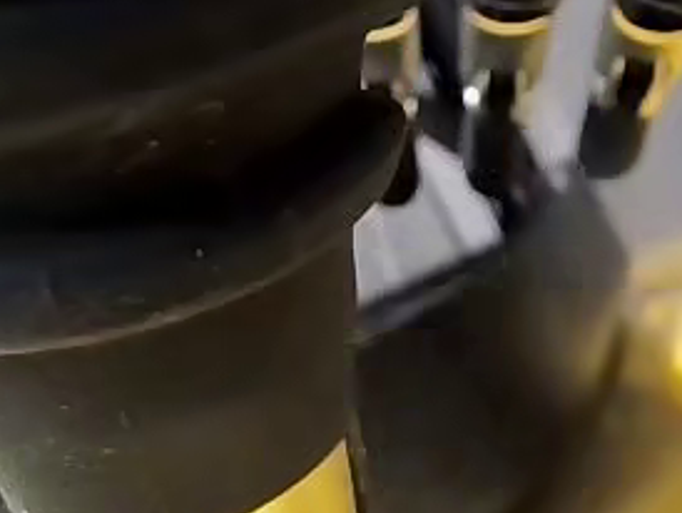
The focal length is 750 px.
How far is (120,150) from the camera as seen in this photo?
51mm

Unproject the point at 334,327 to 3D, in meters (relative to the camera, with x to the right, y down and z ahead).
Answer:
(0.000, 0.007, 0.069)

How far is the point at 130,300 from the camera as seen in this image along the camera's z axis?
0.053m

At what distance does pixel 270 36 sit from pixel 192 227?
1.4 cm

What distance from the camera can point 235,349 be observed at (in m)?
0.063

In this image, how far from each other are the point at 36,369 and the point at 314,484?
0.092 feet

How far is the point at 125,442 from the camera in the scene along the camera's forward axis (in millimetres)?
66

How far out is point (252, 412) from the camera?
6.7 cm

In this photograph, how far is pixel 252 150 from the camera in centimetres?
5.6

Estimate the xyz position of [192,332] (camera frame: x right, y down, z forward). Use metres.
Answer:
(-0.011, 0.006, 0.061)

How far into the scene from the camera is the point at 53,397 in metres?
0.063

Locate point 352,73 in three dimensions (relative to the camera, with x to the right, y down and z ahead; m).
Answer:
(0.001, -0.015, 0.062)

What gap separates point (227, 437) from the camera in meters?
0.068

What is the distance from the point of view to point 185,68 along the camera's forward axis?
48mm
